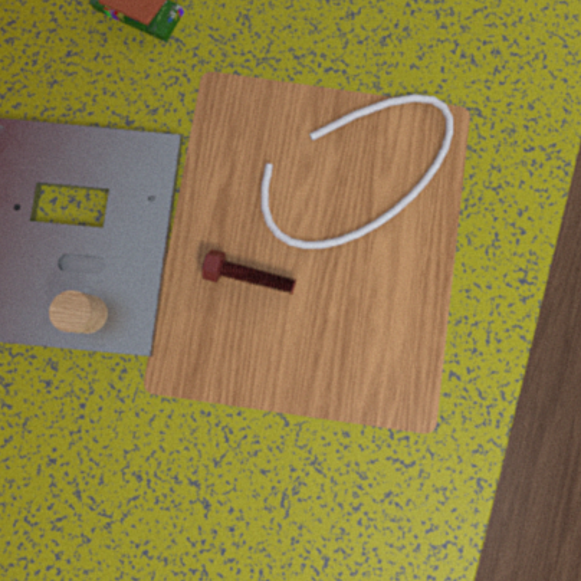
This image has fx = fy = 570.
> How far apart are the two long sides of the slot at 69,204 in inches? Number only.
1.5
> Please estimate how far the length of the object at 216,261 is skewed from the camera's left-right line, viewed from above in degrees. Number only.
15
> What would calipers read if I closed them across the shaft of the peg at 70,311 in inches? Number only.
1.4
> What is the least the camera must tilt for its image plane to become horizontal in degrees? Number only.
7
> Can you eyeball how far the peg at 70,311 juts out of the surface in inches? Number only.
1.5
